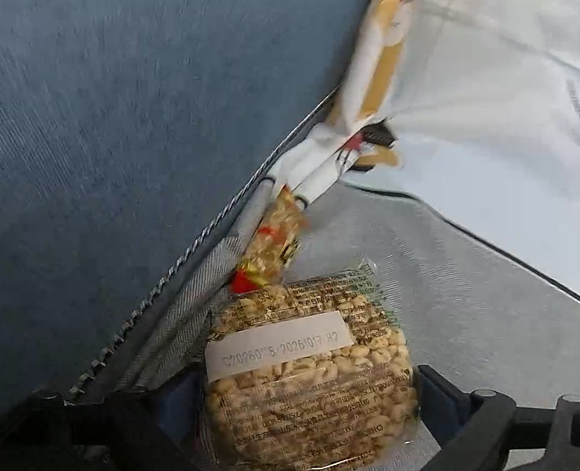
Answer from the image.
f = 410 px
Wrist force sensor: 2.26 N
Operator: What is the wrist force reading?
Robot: The wrist force sensor reads 2.26 N.
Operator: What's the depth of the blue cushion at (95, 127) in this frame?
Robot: 9.2 centimeters
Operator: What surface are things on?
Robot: Grey fabric
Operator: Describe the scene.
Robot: A clear packet of puffed, grain-like snack lies between the dark tips of a gripper, with a small shiny red and gold wrapped item just beyond it. They rest on grey fabric beside a large blue fabric surface with a corded seam. A white printed cloth is bunched up further back.
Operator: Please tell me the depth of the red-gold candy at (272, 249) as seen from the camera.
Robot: 19.3 centimeters
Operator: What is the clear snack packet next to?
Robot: It is next to a small shiny red and gold wrapped item.
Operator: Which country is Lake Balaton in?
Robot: Lake Balaton is in Hungary.
